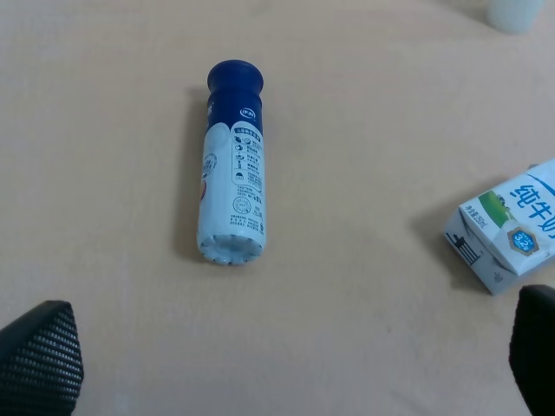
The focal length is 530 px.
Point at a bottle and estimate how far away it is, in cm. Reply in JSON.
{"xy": [231, 217], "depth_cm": 36.0}
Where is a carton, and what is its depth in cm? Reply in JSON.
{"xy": [501, 230], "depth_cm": 37.6}
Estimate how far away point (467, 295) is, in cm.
39.5
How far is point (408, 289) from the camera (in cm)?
39.4
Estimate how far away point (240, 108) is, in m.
0.416
